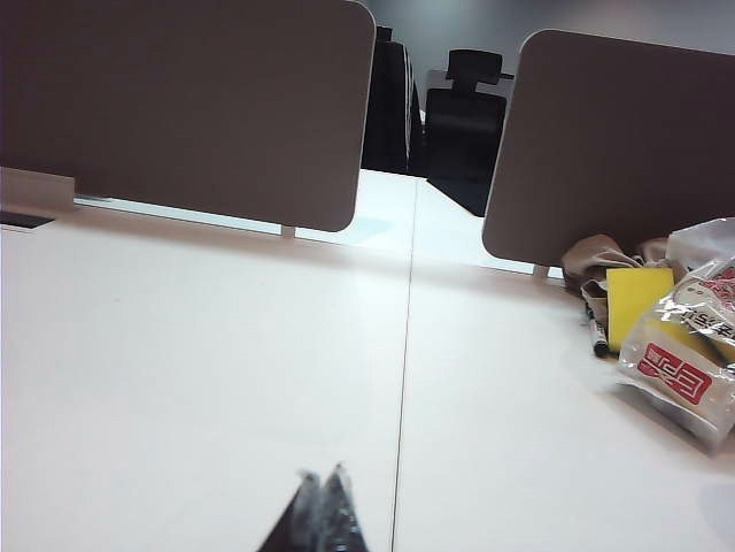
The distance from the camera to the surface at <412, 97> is 109.6 inches.
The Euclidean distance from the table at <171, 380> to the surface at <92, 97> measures 20.9 inches.
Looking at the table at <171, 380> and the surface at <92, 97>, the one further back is the surface at <92, 97>.
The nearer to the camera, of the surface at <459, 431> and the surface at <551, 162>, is the surface at <459, 431>.
